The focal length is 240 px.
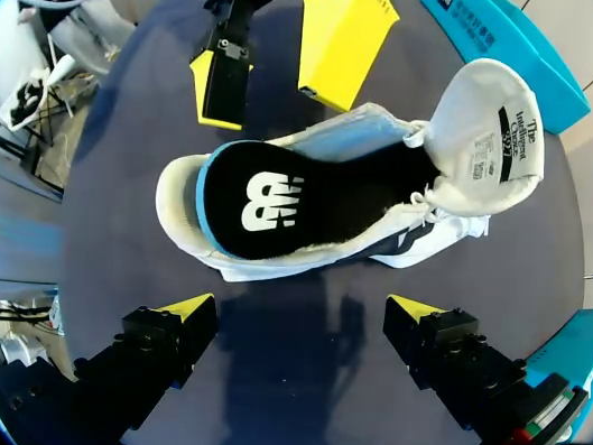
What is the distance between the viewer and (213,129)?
0.227m

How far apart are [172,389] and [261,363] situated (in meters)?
0.110

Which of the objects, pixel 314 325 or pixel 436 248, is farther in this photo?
pixel 314 325

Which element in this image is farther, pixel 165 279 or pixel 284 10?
pixel 284 10

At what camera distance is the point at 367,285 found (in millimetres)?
202

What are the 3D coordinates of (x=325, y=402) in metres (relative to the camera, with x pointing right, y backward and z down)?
(0.027, -0.179, 0.177)

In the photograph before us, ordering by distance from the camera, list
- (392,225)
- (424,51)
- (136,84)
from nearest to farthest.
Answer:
(392,225)
(136,84)
(424,51)

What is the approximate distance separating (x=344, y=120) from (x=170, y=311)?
11.8 cm

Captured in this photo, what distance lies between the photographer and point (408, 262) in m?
0.193

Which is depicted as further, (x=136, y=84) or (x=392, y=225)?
(x=136, y=84)

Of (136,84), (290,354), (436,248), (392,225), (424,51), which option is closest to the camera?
(392,225)

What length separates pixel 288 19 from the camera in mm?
269

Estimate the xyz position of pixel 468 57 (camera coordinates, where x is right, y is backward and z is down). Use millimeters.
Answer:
(303, -254, -287)

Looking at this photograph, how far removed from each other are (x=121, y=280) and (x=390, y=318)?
0.250 m

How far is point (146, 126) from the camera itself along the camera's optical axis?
22.8 cm

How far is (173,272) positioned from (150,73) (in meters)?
0.287

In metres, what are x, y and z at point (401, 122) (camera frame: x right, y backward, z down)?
(0.056, -0.108, -0.053)

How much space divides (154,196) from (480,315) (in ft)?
1.261

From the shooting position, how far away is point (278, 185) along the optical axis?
0.122 m

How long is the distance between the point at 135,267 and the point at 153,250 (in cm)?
3.0

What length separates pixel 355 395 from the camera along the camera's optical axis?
181 millimetres

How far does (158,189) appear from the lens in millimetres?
90

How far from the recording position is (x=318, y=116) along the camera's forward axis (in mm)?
232
